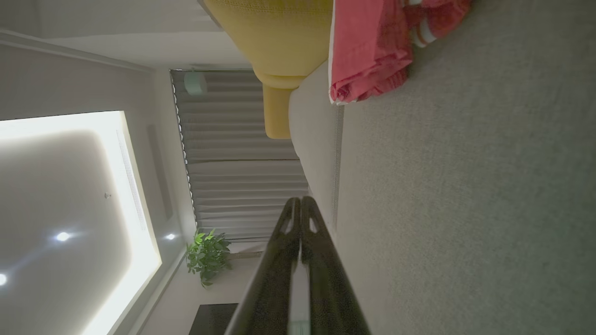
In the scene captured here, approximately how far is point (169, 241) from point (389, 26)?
4.16 meters

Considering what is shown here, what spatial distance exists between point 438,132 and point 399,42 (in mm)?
67

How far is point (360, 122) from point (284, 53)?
628 millimetres

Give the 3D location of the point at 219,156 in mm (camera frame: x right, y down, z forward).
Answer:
(-1318, -503, 3817)

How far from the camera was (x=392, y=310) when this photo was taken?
0.750 ft

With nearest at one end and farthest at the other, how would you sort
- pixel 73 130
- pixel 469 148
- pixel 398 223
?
1. pixel 469 148
2. pixel 398 223
3. pixel 73 130

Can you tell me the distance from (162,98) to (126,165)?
142.4cm

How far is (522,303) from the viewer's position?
0.11 meters

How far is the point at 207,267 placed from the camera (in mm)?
3497

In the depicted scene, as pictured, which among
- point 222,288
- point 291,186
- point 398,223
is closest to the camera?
point 398,223

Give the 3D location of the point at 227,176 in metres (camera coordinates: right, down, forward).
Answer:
(-1.207, -0.167, 3.935)

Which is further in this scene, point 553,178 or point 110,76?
point 110,76

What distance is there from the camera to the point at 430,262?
0.17m

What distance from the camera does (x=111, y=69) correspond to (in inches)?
100.58

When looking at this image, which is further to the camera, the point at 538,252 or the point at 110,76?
the point at 110,76

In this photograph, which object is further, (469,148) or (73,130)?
(73,130)

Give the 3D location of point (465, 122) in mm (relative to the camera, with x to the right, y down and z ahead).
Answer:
(102, -39, 138)

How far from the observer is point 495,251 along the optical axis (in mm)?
123

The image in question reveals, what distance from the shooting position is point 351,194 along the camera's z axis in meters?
0.34

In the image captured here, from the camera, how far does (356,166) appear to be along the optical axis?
31.8 centimetres

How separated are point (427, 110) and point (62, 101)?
2.98 metres

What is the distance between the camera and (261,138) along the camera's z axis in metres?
3.82

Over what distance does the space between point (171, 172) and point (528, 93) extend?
13.649ft
